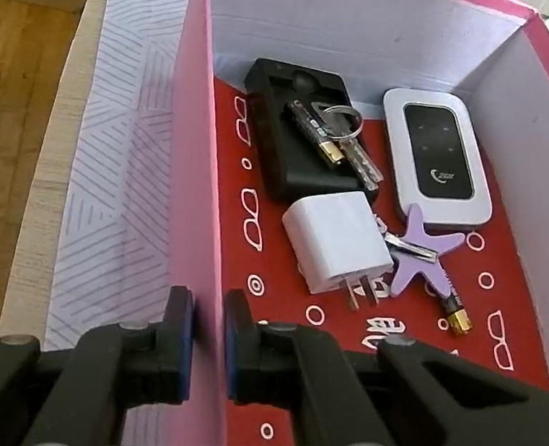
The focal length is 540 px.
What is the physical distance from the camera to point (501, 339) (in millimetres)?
276

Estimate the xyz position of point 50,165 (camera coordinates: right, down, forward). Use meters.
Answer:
(-0.119, -0.030, 0.270)

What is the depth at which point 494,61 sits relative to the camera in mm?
324

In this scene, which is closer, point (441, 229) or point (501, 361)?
point (501, 361)

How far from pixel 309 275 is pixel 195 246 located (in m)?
0.10

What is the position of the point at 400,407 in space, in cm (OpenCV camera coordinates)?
(2.0, 2.9, 8.0)

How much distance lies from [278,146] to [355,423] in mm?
217

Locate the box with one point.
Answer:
(193, 193)

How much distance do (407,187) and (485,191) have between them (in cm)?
5.3

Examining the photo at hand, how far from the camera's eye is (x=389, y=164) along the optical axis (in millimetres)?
319

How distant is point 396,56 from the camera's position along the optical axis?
315 millimetres

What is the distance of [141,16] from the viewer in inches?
13.05

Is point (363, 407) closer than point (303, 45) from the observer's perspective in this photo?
Yes

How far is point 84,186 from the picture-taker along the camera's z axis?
0.27 meters

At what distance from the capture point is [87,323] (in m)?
0.23

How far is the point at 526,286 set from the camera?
0.30 m

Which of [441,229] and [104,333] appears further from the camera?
[441,229]

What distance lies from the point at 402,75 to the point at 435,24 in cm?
4.4
